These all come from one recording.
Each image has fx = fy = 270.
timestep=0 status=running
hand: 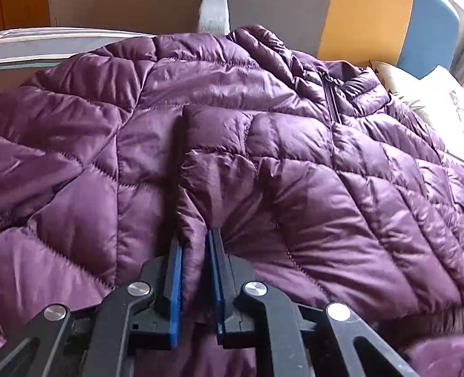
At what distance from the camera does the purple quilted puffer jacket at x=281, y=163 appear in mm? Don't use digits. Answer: One hundred fifty-one millimetres
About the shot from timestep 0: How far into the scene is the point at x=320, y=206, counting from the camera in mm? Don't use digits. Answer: One hundred forty-two millimetres
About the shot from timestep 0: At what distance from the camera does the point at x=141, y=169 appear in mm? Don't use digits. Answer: One hundred thirty-five millimetres
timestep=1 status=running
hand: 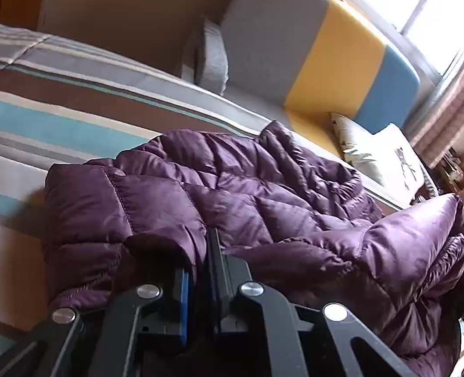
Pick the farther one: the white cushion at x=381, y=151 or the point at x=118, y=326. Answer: The white cushion at x=381, y=151
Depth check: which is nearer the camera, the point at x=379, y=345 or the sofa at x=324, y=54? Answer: The point at x=379, y=345
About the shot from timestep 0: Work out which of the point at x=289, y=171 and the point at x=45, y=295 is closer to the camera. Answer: The point at x=45, y=295
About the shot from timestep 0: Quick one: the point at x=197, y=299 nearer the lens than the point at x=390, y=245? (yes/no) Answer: Yes
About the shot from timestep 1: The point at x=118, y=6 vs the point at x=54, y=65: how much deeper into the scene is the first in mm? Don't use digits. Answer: Seven hundred eighty-two millimetres
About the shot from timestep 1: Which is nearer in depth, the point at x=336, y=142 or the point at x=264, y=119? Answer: The point at x=264, y=119
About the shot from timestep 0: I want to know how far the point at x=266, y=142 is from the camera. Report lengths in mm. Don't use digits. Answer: One hundred fifty-eight millimetres
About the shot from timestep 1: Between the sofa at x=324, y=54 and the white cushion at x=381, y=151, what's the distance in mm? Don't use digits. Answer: Four hundred seventy-two millimetres
